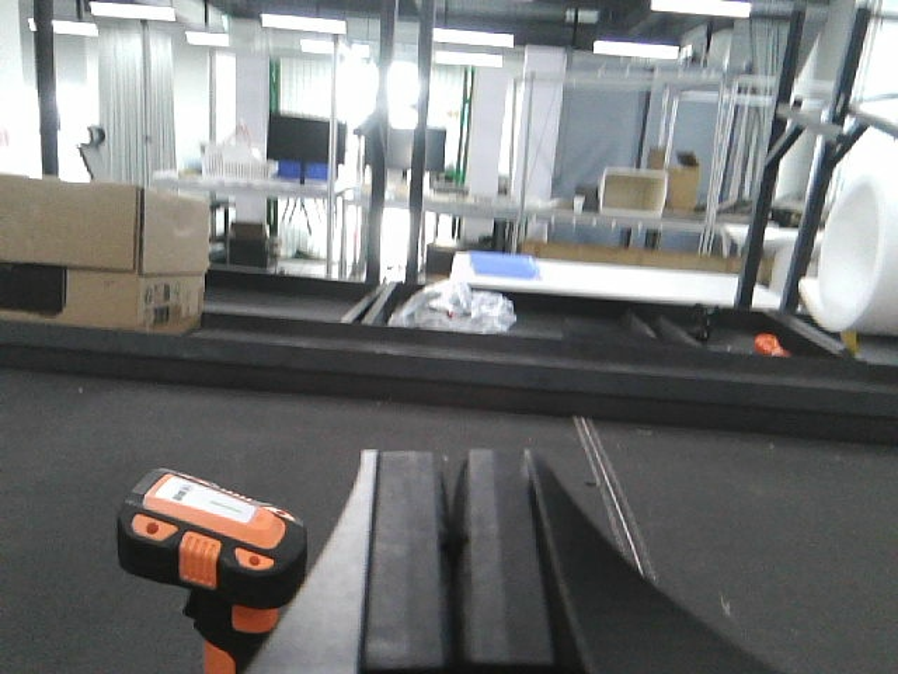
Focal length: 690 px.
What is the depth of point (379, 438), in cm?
89.6
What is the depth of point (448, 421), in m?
0.968
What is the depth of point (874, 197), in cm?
142.3
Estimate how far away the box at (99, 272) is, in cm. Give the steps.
Real span ≈ 21.3 cm
Edges: (95, 325), (107, 184)
Apparent span = √((107 − 95)² + (325 − 184)²) = 142 px
Distance from the camera = focal length × real span / apparent span = 690 × 21.3 / 142 = 103.5 cm
